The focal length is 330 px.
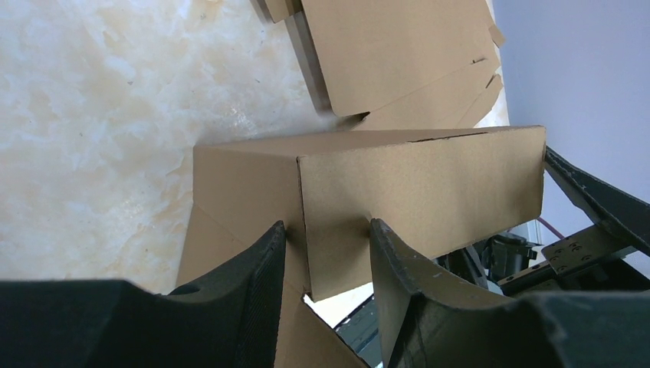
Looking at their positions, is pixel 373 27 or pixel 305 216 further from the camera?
pixel 373 27

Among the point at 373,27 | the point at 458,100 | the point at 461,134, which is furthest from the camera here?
the point at 458,100

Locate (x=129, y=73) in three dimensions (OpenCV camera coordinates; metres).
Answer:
(-0.189, -0.104, 0.308)

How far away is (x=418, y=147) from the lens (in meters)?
0.16

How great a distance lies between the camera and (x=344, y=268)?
0.15 meters

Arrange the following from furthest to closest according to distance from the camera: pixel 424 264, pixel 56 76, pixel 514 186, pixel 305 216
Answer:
1. pixel 56 76
2. pixel 514 186
3. pixel 305 216
4. pixel 424 264

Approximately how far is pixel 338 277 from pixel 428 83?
1.455 feet

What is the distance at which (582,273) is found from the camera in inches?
7.98

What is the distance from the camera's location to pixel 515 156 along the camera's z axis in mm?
204

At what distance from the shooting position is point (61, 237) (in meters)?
0.29

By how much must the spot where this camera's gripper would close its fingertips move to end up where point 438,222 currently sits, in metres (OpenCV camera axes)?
(0.058, 0.002, 0.029)

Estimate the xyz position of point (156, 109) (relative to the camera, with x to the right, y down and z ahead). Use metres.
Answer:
(-0.172, -0.074, 0.325)

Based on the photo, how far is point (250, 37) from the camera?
37.1 centimetres

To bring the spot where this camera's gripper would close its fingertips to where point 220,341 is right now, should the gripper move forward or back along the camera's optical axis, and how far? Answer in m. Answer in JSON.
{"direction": "back", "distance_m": 0.096}

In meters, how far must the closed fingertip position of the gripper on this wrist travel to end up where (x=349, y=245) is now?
0.01

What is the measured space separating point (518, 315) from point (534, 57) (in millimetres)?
796

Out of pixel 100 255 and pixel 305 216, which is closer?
pixel 305 216

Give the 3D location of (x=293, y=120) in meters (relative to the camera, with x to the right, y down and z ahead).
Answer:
(-0.047, -0.079, 0.414)

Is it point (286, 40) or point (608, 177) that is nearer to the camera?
point (286, 40)

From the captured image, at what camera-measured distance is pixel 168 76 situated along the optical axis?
32.7 centimetres

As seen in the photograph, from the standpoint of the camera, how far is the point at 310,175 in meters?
0.14

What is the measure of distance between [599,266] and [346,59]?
1.094ft

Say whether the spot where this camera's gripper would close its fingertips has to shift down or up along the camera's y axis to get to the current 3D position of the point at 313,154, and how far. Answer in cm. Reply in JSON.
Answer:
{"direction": "up", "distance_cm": 3.2}

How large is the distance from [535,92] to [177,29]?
701mm

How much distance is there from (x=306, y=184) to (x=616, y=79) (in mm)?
721

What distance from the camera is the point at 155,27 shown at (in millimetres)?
316

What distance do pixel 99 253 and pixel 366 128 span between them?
331 mm
